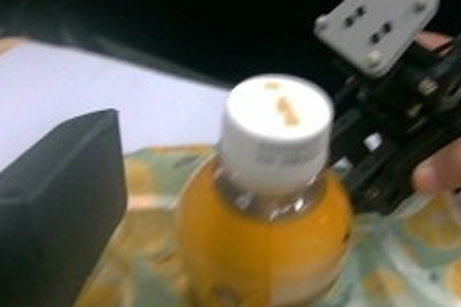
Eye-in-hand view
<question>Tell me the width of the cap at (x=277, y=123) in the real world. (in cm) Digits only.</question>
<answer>2.9</answer>
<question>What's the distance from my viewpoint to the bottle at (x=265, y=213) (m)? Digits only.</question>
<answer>0.128</answer>
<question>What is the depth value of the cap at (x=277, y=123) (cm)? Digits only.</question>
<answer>11.7</answer>
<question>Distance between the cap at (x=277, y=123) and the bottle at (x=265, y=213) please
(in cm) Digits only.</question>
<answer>2.7</answer>
